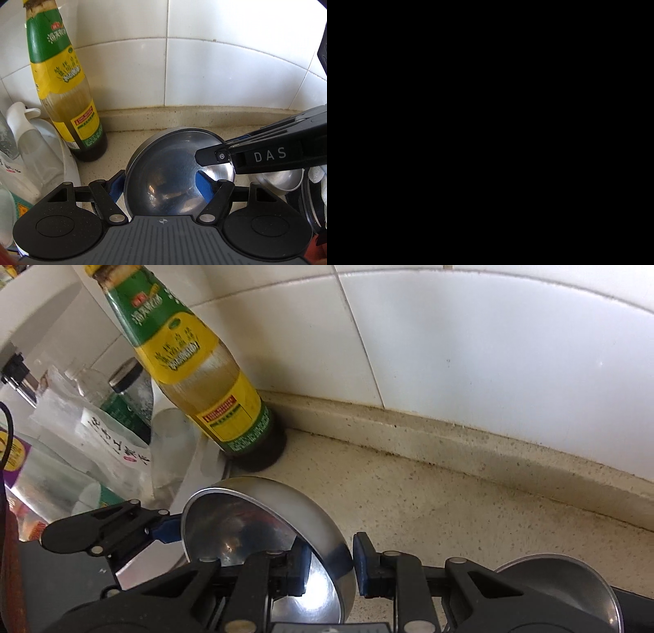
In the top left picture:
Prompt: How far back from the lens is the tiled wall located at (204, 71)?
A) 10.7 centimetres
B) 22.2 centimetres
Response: B) 22.2 centimetres

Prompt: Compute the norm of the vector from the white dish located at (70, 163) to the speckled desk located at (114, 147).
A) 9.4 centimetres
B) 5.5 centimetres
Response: A) 9.4 centimetres

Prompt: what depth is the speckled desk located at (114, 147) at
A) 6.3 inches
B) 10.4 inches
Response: B) 10.4 inches

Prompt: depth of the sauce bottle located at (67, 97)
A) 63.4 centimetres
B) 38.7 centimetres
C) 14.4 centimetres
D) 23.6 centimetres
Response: C) 14.4 centimetres

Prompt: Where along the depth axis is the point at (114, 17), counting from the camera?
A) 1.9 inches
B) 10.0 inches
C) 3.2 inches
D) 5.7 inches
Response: D) 5.7 inches

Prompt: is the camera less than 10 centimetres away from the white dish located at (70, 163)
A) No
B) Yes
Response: A) No

